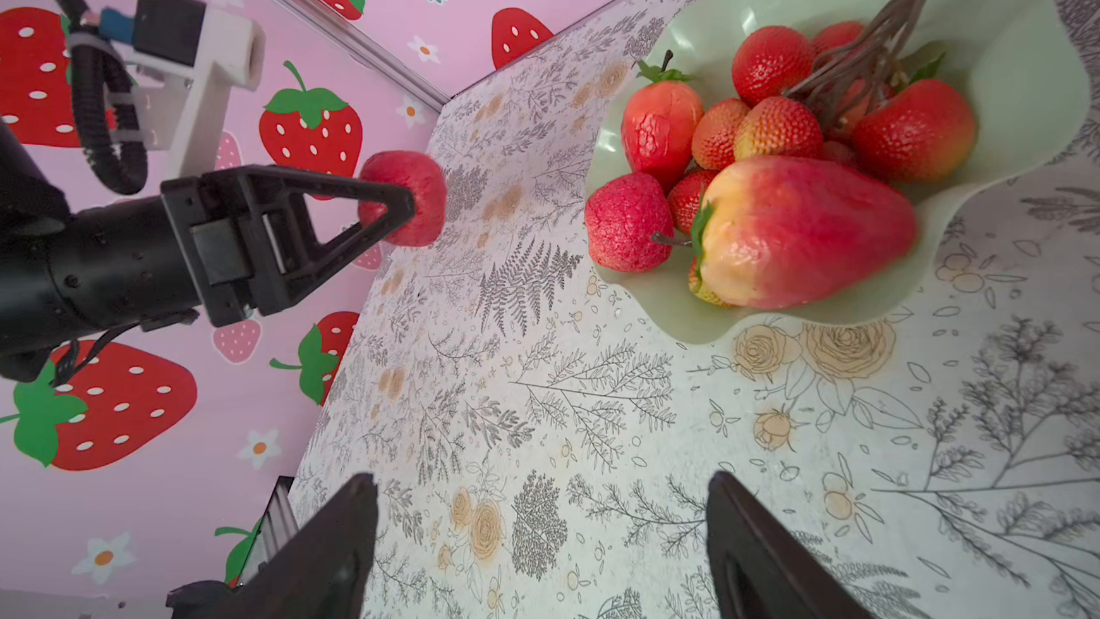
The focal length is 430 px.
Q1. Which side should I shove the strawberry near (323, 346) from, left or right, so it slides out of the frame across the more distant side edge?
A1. Left.

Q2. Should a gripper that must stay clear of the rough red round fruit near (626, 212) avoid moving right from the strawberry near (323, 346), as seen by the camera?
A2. Yes.

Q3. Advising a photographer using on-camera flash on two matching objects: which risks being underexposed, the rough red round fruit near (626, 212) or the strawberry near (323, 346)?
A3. The strawberry.

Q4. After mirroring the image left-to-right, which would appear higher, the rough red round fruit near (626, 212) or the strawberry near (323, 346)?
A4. The rough red round fruit.

